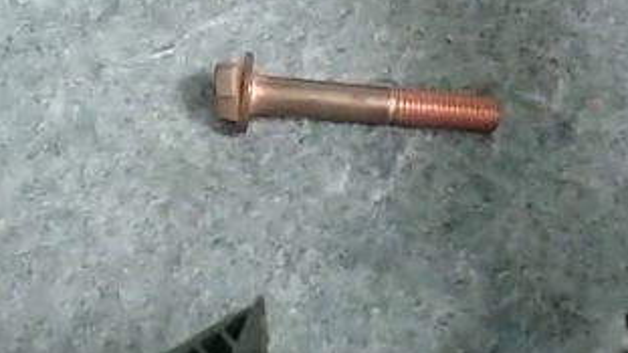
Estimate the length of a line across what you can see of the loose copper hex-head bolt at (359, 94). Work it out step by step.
True span ~ 7.4 cm
Edge pixels: (215, 92), (495, 97)
Span in the image = sqrt((495 - 215)**2 + (97 - 92)**2) = 280 px
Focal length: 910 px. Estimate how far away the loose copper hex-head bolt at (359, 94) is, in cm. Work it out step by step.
Depth = focal length * true span / span in the image = 910 * 7.4 / 280 = 24.1 cm
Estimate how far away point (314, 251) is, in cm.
22.5
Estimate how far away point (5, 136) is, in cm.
23.7
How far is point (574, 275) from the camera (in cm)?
22.4
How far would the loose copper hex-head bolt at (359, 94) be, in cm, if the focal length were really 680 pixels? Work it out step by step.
Depth = focal length * true span / span in the image = 680 * 7.4 / 280 = 18.0 cm
